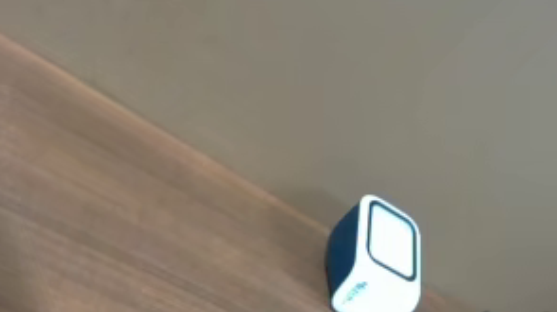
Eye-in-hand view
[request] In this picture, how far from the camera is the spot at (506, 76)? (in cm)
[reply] That's 66.3 centimetres.
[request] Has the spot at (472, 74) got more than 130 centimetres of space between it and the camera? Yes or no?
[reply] No.
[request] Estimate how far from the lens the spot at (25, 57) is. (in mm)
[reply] It's 632 millimetres away.
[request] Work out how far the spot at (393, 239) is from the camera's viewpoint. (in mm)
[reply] Looks like 663 millimetres.
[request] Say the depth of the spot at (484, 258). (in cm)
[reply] It's roughly 78.7 centimetres from the lens.
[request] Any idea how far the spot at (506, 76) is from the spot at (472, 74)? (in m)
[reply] It comes to 0.037 metres.
